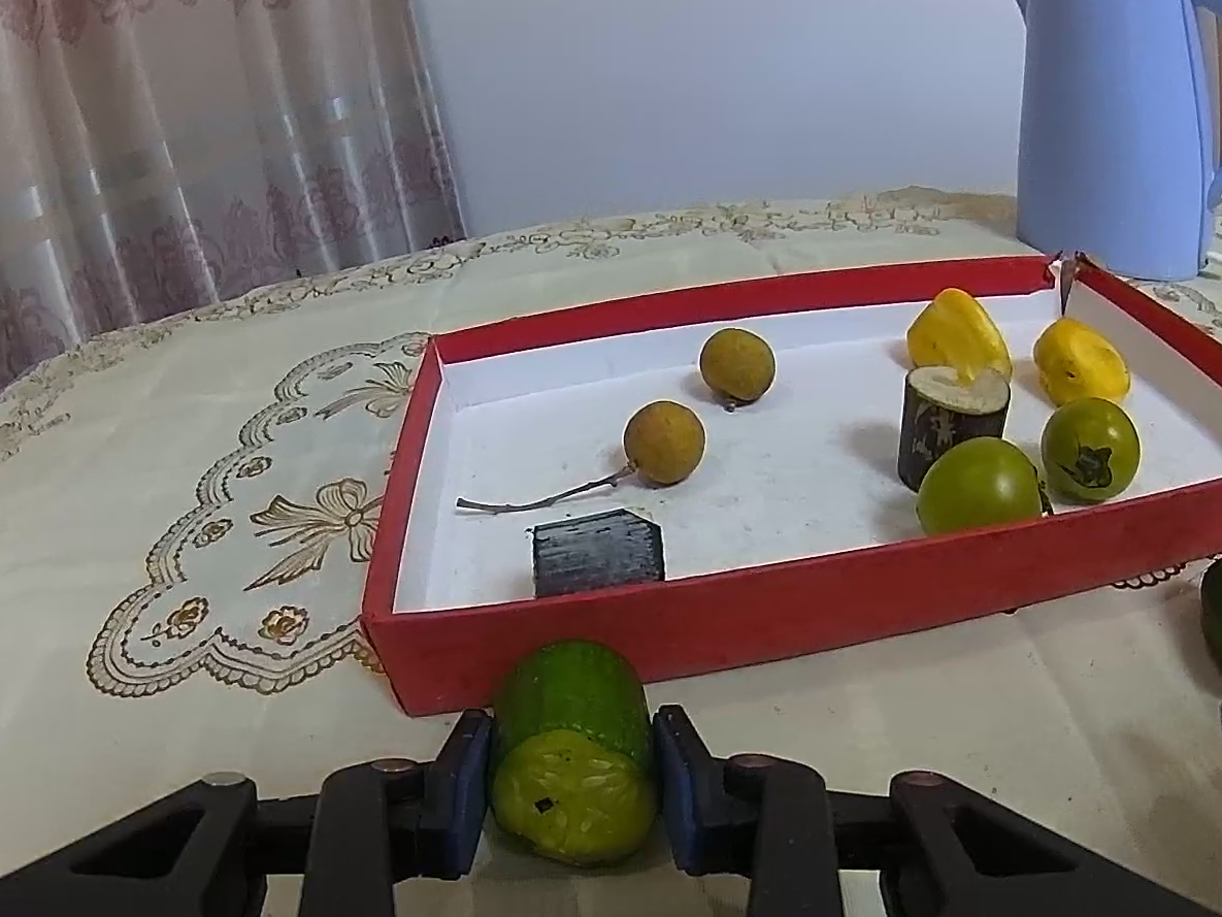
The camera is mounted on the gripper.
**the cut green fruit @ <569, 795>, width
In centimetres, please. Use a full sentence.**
To fit around the cut green fruit @ <569, 795>, the fingers should spread 2.8 cm.

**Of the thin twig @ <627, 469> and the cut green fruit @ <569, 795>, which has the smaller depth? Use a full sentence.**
The nearer to the camera, of the thin twig @ <627, 469> and the cut green fruit @ <569, 795>, is the cut green fruit.

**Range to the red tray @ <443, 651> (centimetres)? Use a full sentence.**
From the viewpoint of this photo, the red tray @ <443, 651> is 17.3 cm away.

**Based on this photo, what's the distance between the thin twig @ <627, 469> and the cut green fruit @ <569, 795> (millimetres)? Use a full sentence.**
In the real scene, the thin twig @ <627, 469> and the cut green fruit @ <569, 795> are separated by 143 mm, point to point.

